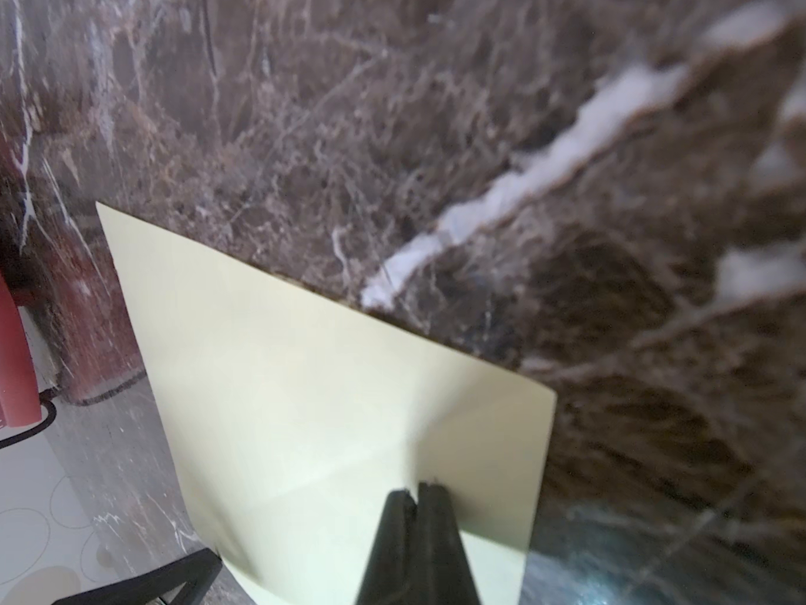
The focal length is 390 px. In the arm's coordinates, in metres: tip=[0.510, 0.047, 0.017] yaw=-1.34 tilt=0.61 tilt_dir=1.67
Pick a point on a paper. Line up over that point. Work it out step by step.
Paper: at (315, 409)
Where the gripper would land: (427, 498)
Offset right in the image ≈ -0.039 m
Offset up in the image ≈ 0.008 m
Image right, in the arm's axes = (cos(yaw), sin(yaw)) = (cos(-1.34), sin(-1.34)) = (0.229, -0.973)
Image up, in the arm's axes = (-sin(yaw), cos(yaw)) = (0.973, 0.229)
Move = offset right × image right + offset up × image up = -0.039 × (0.229, -0.973) + 0.008 × (0.973, 0.229) = (-0.001, 0.040) m
New position = tip + move = (0.510, 0.047) + (-0.001, 0.040) = (0.509, 0.087) m
Length of the move = √((-0.001)² + 0.040²) = 0.040 m
Lined up to begin with (within 0.02 m)? 0.040 ≥ 0.02, so no
